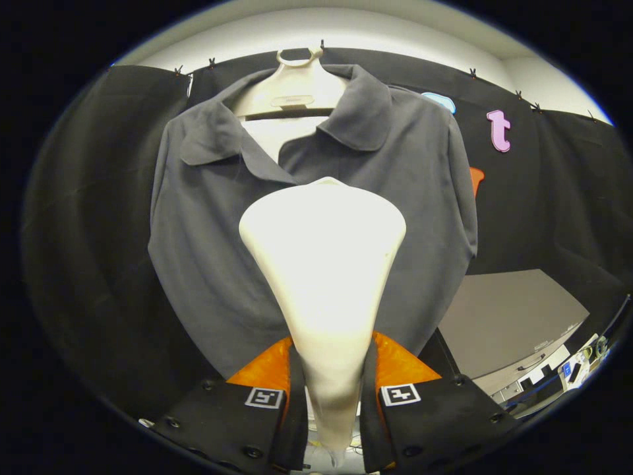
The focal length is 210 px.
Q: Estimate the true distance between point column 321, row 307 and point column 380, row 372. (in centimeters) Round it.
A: About 5 centimeters.
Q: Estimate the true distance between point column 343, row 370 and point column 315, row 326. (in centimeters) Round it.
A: About 4 centimeters.
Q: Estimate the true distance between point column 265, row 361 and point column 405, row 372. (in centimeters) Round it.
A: About 7 centimeters.
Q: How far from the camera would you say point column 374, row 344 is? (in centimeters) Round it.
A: About 11 centimeters.
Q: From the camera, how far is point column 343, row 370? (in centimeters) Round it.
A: About 10 centimeters.
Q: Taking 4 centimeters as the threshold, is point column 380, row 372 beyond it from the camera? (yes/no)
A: Yes.
